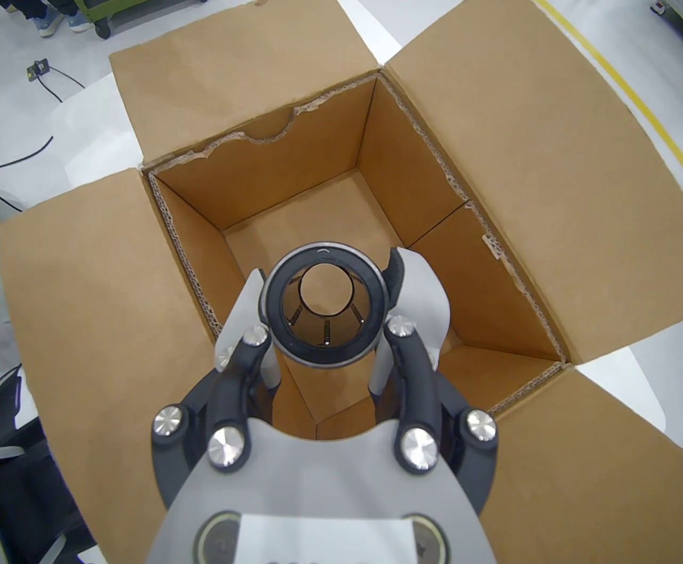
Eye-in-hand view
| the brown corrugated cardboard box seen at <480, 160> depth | 0.199 meters |
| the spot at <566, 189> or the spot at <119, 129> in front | the spot at <566, 189> |
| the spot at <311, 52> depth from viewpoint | 0.224 meters |
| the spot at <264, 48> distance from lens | 0.222 meters |
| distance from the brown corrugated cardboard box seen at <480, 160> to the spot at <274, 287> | 0.200 meters |
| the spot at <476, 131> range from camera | 0.199 meters |
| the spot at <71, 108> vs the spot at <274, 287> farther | the spot at <71, 108> |
